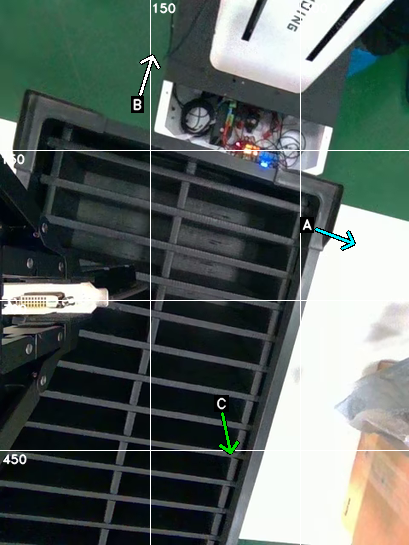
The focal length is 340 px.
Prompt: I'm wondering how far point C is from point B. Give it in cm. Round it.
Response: 131 cm.

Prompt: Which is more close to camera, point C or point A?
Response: Point C.

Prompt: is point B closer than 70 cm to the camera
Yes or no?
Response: No.

